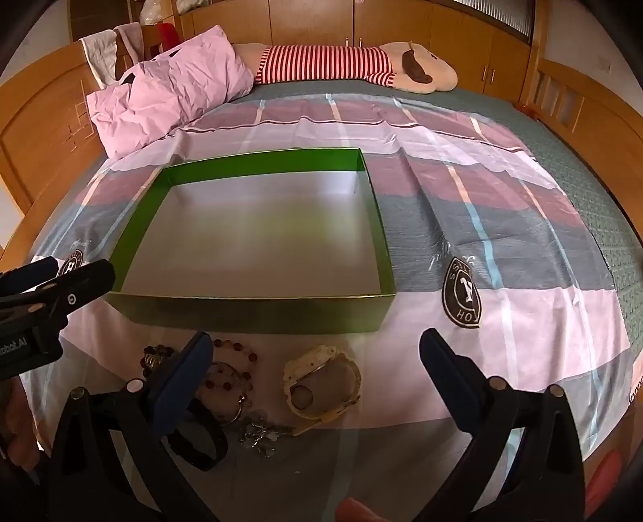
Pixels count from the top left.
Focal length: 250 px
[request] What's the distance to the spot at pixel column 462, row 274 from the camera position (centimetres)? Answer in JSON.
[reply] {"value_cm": 22.0}
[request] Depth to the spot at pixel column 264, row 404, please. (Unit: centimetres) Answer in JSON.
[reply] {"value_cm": 18.4}
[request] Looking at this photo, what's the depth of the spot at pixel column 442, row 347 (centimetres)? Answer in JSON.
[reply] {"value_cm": 8.6}
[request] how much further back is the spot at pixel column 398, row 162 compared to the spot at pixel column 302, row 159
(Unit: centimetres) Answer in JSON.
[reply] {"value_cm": 9.3}
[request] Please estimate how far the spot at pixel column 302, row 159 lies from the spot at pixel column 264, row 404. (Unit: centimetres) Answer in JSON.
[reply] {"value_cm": 27.6}
